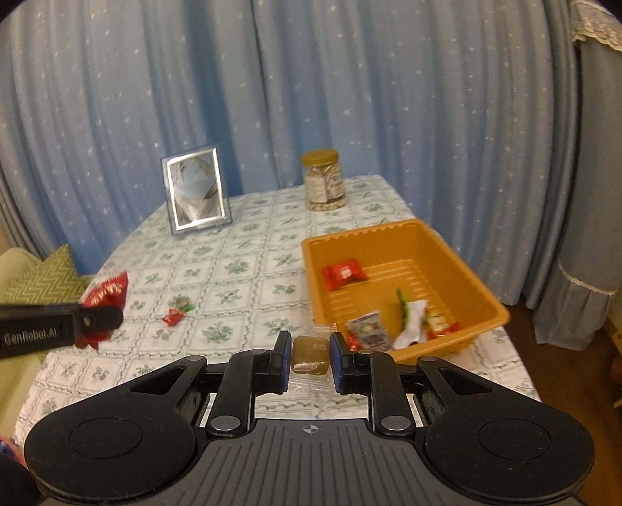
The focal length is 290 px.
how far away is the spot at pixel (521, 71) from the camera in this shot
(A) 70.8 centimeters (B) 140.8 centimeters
A
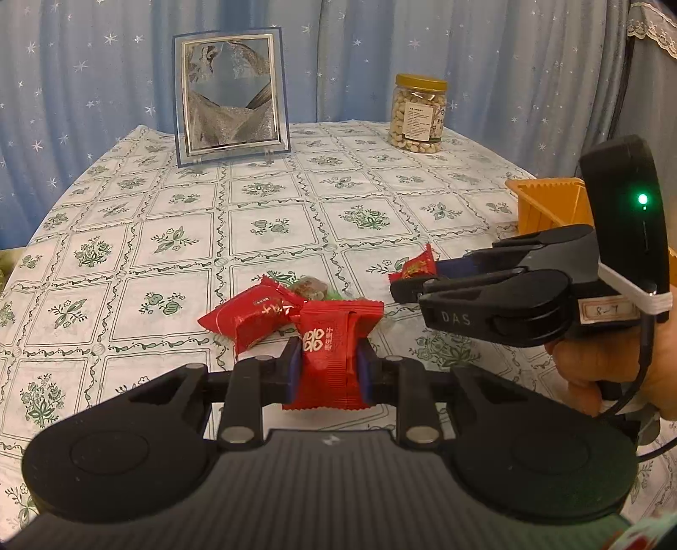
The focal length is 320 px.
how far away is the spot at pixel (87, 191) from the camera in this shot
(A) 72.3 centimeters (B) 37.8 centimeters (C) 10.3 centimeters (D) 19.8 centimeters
B
